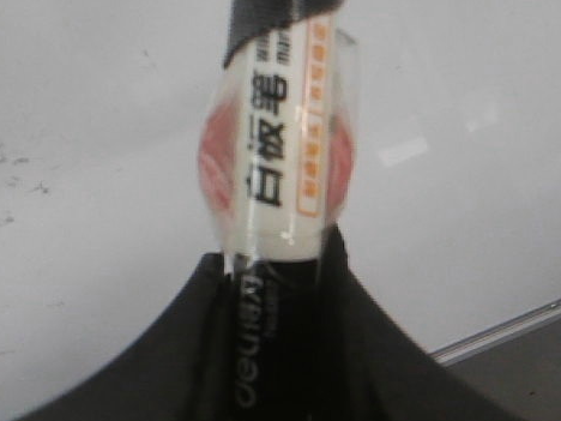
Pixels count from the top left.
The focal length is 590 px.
the spot at column 160, row 224 distance from lens (millimetres) ... 288
which farther the spot at column 89, row 97 or the whiteboard marker at column 279, row 176 ... spot at column 89, row 97
viewer distance to the spot at column 336, row 73 (millimetres) ... 98
estimated depth of the spot at column 79, row 181 (millimetres) ... 265
real distance the spot at column 79, row 181 to the whiteboard marker at column 279, row 176 (millimetres) ... 192
deeper of the spot at column 70, row 216 and the spot at column 466, row 326 ... spot at column 466, row 326
